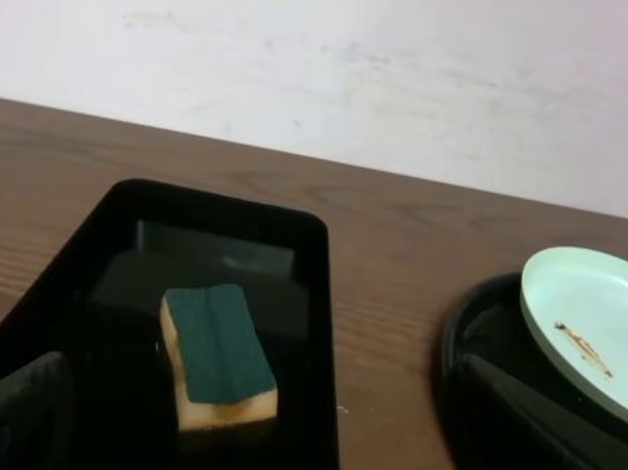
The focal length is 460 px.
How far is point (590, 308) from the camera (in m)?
0.40
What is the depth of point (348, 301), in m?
0.38
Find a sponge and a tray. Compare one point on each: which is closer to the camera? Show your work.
Sponge: pixel (224, 383), depth ≈ 25.7 cm
Tray: pixel (165, 237), depth ≈ 39.9 cm
Depths: 25.7 < 39.9
Closer to the camera: sponge
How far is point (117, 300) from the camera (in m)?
0.33
